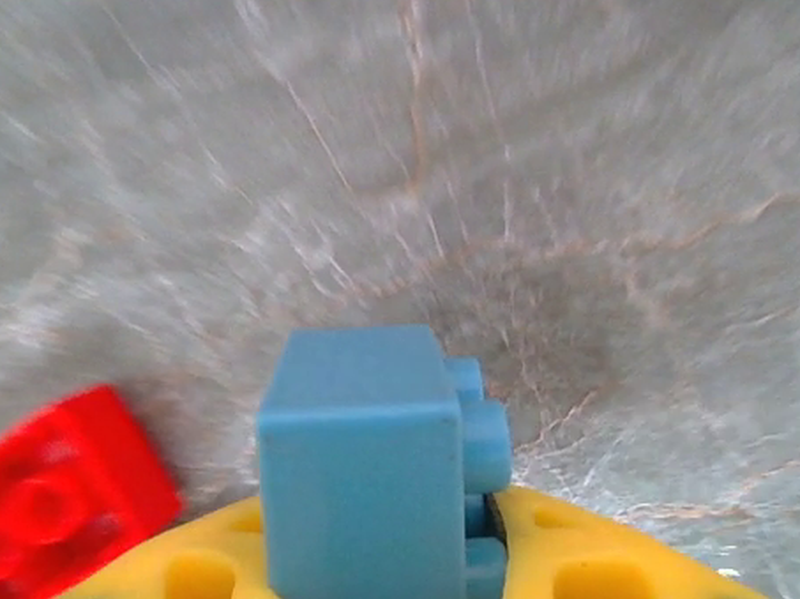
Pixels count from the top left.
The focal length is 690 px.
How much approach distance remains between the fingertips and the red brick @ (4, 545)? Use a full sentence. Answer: Depth-wise, along the approach, the red brick @ (4, 545) lies in front of the fingers by 0.029 metres.
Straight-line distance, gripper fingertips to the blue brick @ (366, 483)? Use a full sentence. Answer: The blue brick @ (366, 483) is located 0.034 metres from the end effector's fingertips.
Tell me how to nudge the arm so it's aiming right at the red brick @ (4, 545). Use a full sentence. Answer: The lateral and vertical move bringing the gripper in line with the red brick @ (4, 545) is 0.081 metres to the left and 0.037 metres down.
